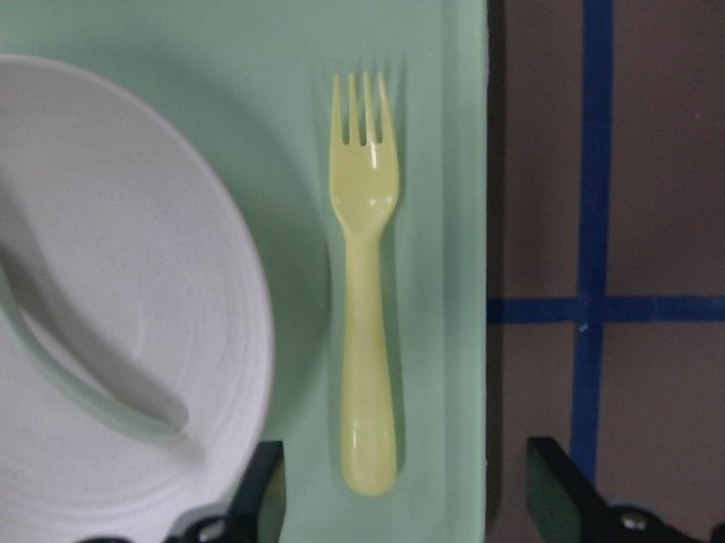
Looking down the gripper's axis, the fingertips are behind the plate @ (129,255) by 2.4in.
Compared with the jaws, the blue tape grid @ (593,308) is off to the right.
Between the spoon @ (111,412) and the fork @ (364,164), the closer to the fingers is the fork.
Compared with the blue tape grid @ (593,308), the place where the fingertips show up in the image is lower.
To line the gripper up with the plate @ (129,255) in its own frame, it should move 4.3in to the left and 2.3in up.
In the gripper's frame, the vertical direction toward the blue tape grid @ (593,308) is up.
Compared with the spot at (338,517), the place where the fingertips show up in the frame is higher.
